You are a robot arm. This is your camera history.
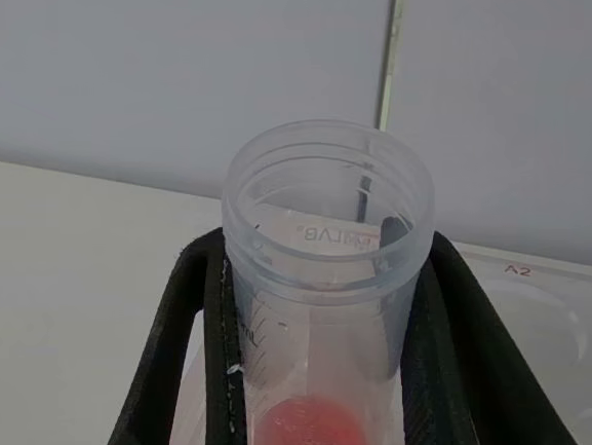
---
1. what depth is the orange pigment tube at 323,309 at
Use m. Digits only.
0.118
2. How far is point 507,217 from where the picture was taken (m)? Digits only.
0.278
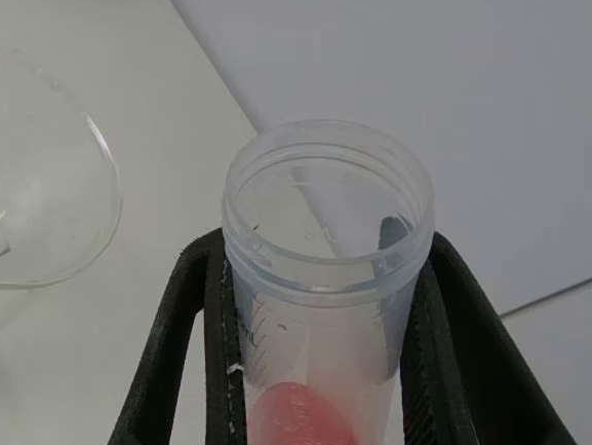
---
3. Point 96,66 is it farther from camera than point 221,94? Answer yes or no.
no
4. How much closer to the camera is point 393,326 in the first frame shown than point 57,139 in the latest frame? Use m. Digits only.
0.078
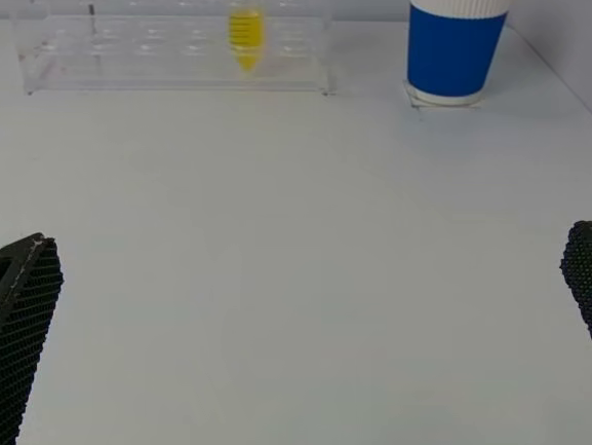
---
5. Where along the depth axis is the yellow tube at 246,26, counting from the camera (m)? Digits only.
0.509
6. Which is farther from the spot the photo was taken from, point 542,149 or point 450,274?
point 542,149
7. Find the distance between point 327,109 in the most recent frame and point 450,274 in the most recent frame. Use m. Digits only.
0.202
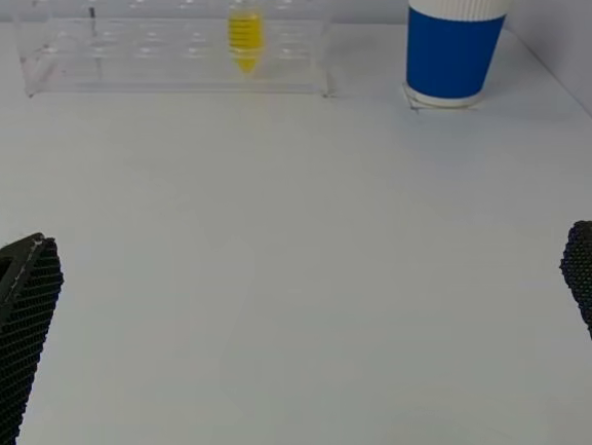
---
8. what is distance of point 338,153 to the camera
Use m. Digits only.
0.455
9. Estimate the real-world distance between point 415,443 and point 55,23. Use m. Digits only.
0.428
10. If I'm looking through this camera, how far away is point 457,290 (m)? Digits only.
0.340
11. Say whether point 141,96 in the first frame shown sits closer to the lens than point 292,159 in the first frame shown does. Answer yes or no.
no
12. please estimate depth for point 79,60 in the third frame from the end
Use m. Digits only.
0.367
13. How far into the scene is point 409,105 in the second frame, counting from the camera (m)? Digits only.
0.401
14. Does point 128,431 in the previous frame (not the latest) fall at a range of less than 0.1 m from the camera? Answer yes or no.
no
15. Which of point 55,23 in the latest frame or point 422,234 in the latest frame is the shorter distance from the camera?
point 422,234 in the latest frame
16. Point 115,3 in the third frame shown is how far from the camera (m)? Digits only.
0.657
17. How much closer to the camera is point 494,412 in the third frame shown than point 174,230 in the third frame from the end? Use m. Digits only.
0.082
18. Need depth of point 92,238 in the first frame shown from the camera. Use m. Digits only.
0.277
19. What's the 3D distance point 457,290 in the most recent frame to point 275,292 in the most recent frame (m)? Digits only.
0.092
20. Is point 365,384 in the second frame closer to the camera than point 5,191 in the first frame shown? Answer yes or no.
yes
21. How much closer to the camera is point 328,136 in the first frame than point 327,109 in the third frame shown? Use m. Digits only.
0.366
